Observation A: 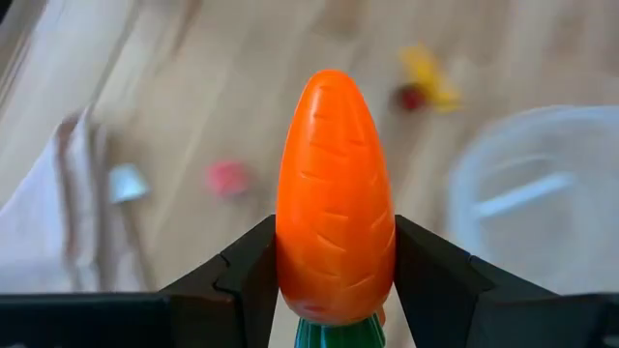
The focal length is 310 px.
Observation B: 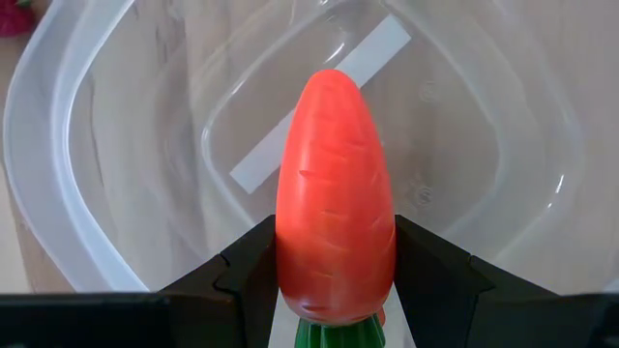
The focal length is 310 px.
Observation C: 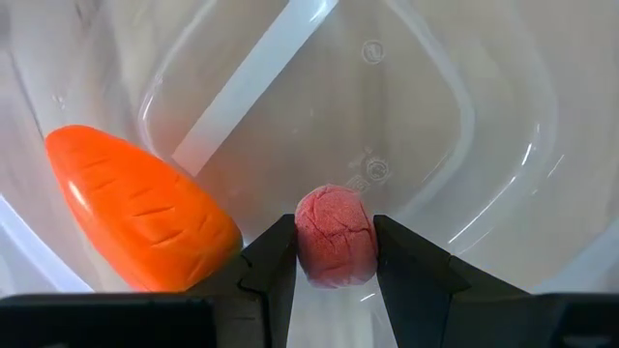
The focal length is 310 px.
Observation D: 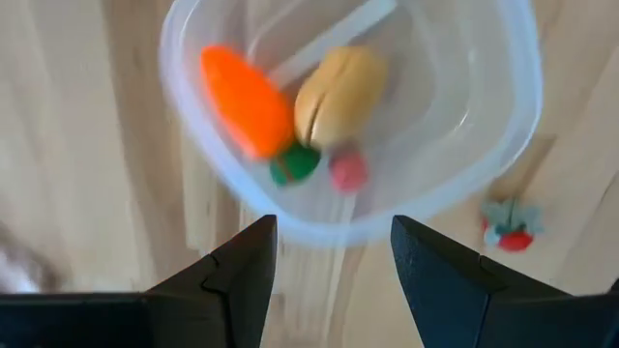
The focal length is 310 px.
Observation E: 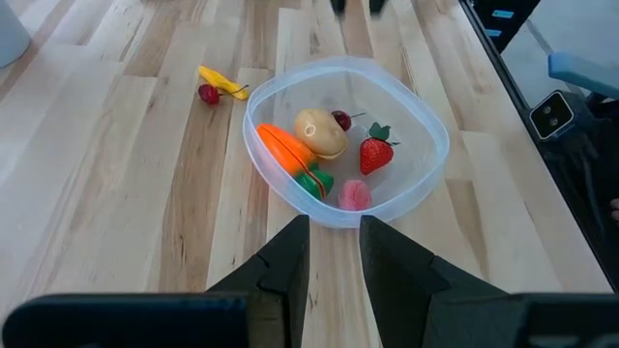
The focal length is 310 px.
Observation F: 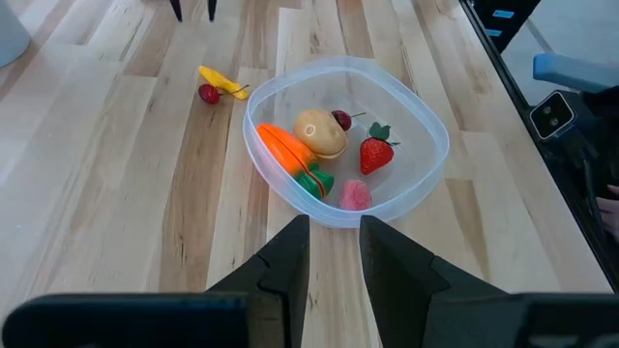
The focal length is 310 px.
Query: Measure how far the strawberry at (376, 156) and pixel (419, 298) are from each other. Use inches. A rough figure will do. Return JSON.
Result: {"estimate_in": 9}
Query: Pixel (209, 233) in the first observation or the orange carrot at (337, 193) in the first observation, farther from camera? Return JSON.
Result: {"estimate": "pixel (209, 233) in the first observation"}
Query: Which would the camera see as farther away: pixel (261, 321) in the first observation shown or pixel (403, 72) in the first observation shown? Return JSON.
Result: {"estimate": "pixel (403, 72) in the first observation shown"}
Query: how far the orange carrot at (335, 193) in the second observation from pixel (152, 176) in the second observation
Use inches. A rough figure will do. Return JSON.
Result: {"estimate_in": 4}
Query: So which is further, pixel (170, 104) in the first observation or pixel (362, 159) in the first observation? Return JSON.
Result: {"estimate": "pixel (170, 104) in the first observation"}
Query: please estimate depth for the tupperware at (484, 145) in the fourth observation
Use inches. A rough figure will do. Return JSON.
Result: {"estimate_in": 8}
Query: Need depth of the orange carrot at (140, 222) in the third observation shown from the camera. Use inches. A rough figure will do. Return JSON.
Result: {"estimate_in": 3}
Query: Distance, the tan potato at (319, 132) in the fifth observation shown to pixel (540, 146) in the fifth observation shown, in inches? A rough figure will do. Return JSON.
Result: {"estimate_in": 11}
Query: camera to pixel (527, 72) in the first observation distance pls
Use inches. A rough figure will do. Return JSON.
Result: {"estimate_in": 11}
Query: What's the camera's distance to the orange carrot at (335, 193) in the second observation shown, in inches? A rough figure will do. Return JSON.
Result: {"estimate_in": 3}
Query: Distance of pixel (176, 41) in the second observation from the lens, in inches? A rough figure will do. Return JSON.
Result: {"estimate_in": 5}
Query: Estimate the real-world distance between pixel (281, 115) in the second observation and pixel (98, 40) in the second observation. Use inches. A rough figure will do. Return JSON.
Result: {"estimate_in": 3}
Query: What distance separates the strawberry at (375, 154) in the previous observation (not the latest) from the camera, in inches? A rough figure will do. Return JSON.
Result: {"estimate_in": 11}
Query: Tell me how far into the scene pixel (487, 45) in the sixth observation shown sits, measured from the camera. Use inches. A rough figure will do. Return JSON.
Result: {"estimate_in": 19}
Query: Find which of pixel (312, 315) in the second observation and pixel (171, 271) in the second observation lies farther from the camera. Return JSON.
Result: {"estimate": "pixel (171, 271) in the second observation"}
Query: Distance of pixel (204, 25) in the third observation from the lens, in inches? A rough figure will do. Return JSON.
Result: {"estimate_in": 4}
